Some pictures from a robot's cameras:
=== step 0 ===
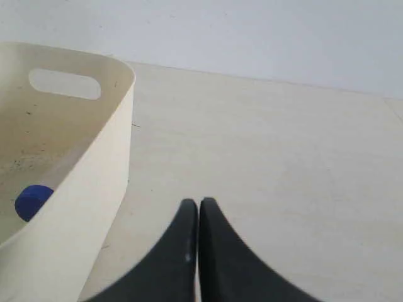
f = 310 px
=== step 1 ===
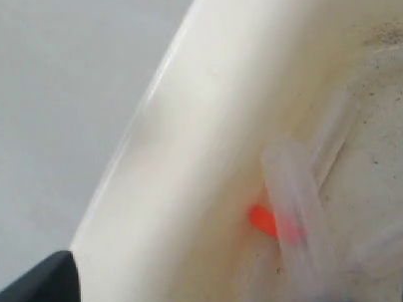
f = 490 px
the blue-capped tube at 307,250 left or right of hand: right
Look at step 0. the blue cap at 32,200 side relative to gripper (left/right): left
